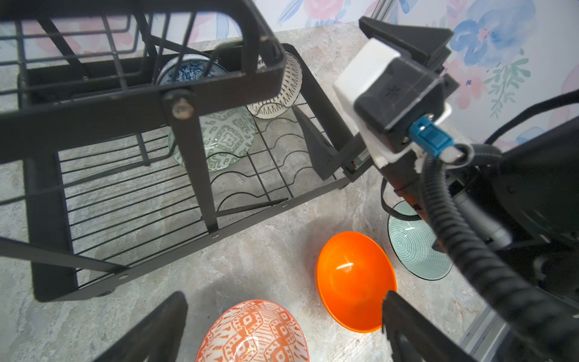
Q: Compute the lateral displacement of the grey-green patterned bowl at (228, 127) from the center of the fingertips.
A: Left 8.6 cm.
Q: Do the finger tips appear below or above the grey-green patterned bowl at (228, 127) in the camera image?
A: Below.
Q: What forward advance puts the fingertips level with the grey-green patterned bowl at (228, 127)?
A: 26.8 cm.
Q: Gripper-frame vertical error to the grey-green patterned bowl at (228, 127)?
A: Up 1.9 cm.
